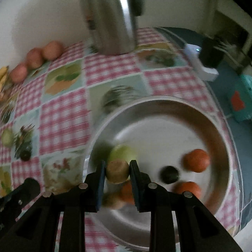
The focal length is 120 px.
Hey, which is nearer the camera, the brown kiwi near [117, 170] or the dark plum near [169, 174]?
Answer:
That would be the brown kiwi.
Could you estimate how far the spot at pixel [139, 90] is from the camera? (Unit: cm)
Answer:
The spot at pixel [139, 90] sits about 22.0 cm away.
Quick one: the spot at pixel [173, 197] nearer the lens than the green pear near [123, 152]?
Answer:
yep
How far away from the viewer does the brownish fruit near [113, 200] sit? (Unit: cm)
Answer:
It's about 13.9 cm away.
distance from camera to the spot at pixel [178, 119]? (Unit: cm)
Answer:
It's about 18.4 cm away.
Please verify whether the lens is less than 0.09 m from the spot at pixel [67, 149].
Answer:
nope
